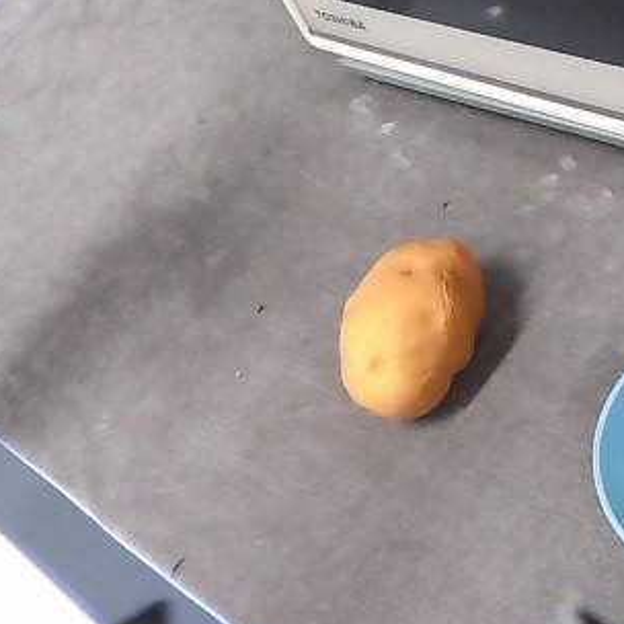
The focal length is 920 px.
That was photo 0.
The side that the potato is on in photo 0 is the right.
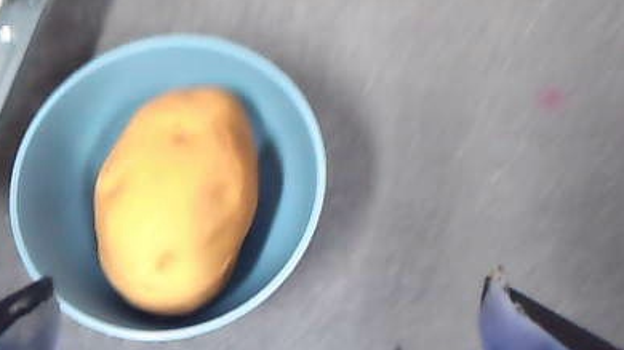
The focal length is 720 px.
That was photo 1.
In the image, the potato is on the left.
